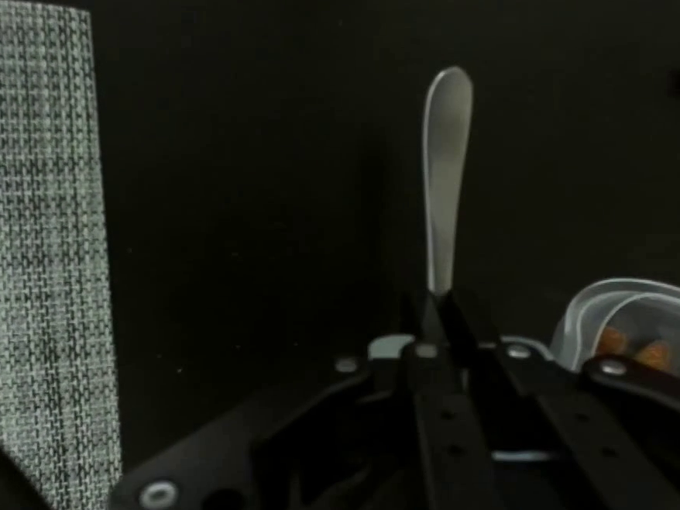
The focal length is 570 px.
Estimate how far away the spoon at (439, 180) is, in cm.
18.5
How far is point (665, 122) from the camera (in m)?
0.22
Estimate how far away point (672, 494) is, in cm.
7.7
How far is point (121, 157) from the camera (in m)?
0.18
